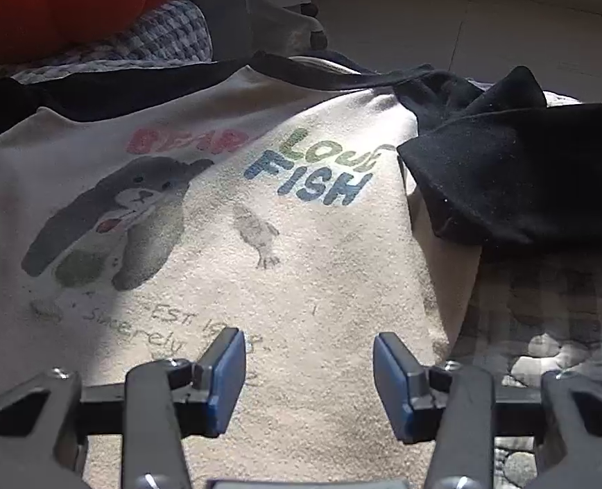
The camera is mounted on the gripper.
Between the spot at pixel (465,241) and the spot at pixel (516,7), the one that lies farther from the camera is the spot at pixel (516,7).
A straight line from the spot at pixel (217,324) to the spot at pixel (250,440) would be 59 mm long.
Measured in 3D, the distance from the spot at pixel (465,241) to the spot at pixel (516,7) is 1940 mm.
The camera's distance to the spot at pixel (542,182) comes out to 245 mm.
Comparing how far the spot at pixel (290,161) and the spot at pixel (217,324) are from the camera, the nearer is the spot at pixel (217,324).
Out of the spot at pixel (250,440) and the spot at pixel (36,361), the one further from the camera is the spot at pixel (36,361).
